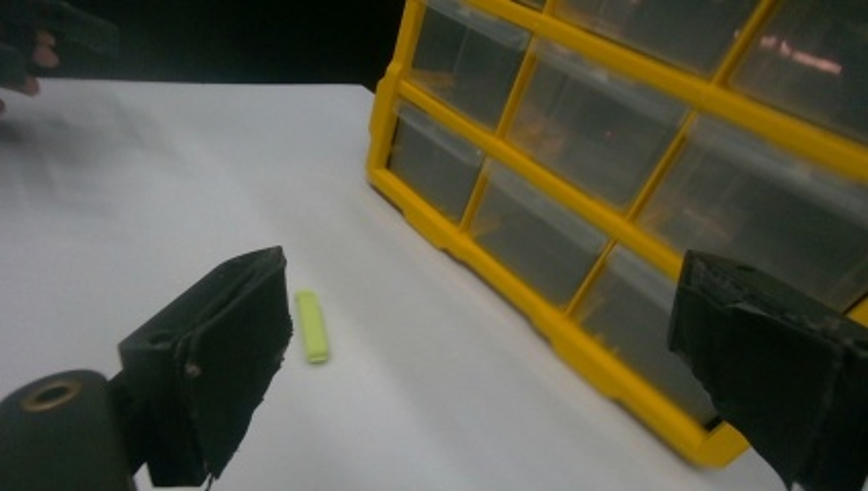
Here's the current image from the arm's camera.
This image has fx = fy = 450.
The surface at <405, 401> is 0.000 m above the table.
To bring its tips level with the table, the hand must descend 0.177 m.
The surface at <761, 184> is 0.180 m above the table.
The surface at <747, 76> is 0.224 m above the table.
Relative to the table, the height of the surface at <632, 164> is 0.154 m.
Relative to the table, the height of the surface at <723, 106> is 0.207 m.
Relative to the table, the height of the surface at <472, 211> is 0.050 m.
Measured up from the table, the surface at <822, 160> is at 0.203 m.
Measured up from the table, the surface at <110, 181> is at 0.000 m.
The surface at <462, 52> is 0.165 m above the table.
